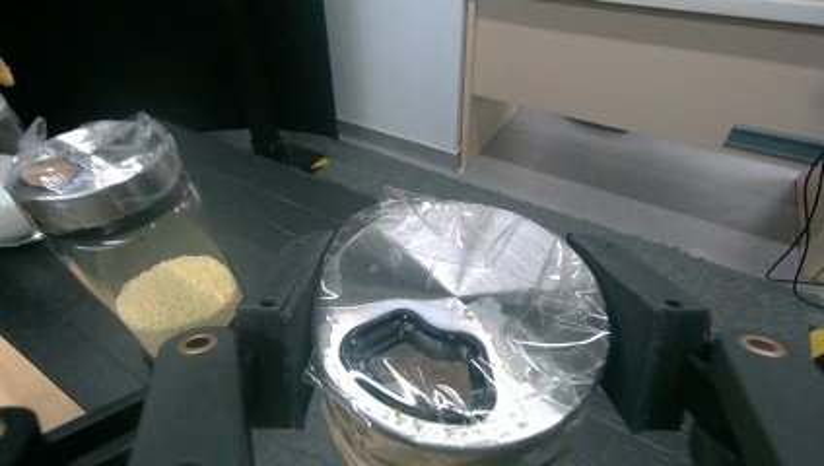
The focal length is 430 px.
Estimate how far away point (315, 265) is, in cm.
8.7
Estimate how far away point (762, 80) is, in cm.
107.3
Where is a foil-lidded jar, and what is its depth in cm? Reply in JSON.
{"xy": [457, 321], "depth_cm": 7.8}
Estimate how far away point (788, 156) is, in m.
1.147
